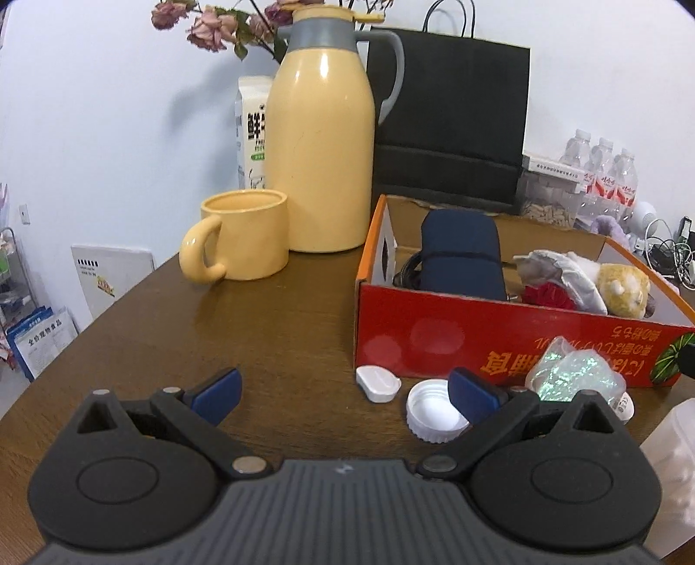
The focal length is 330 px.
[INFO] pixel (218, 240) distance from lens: 30.4 cm
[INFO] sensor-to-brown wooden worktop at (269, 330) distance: 25.8 cm
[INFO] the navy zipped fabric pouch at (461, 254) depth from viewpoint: 25.1 cm
